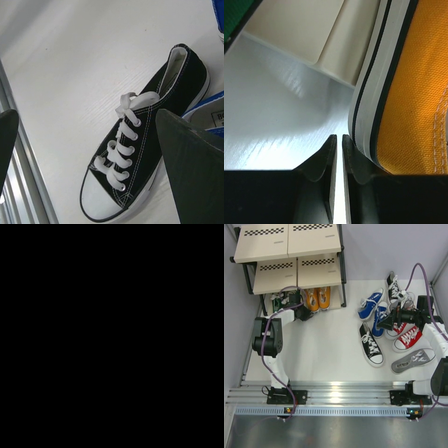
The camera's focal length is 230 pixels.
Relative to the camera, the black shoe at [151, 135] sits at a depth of 27.1 centimetres.
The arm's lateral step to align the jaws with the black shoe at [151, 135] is 7.4 centimetres right.
